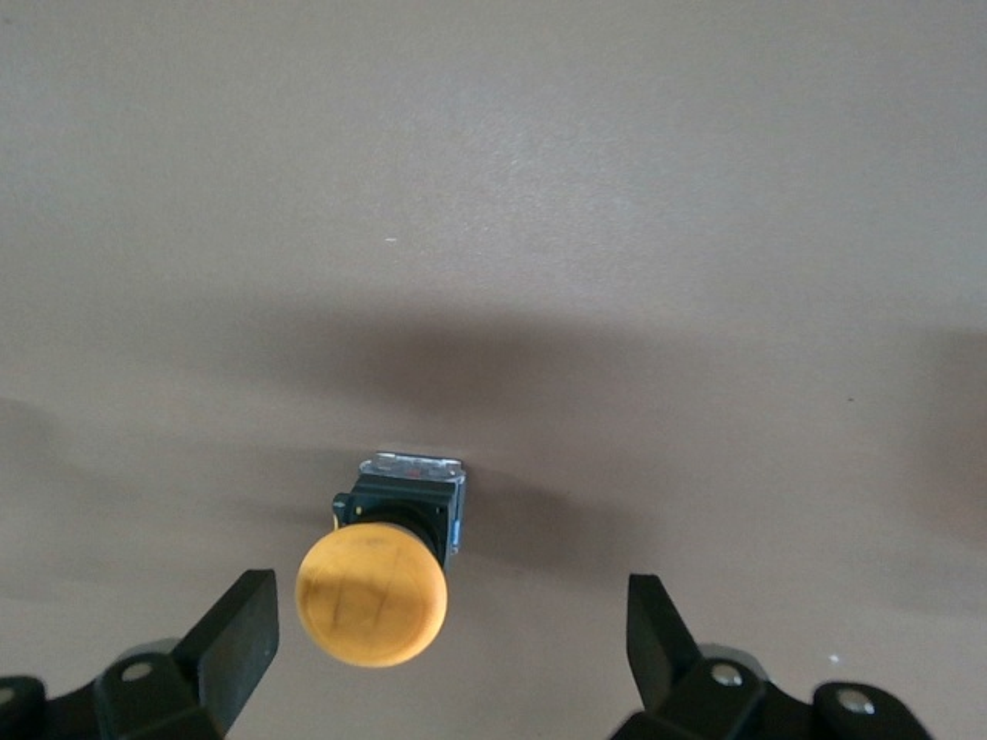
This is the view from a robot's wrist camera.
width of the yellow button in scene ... 1.5 in.
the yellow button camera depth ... 5.8 in.
